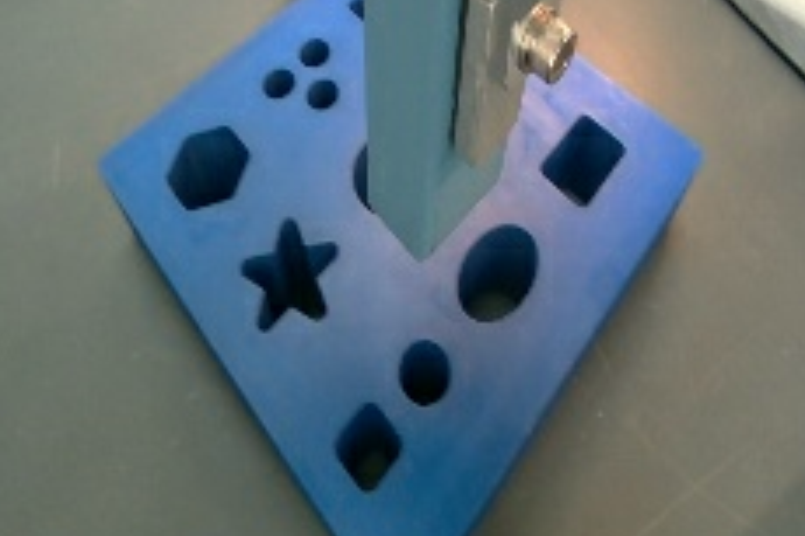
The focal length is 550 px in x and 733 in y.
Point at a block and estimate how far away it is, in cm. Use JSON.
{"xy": [400, 394], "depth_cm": 23.1}
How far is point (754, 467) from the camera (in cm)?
26.2
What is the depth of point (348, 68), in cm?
31.8
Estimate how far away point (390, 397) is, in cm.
23.0
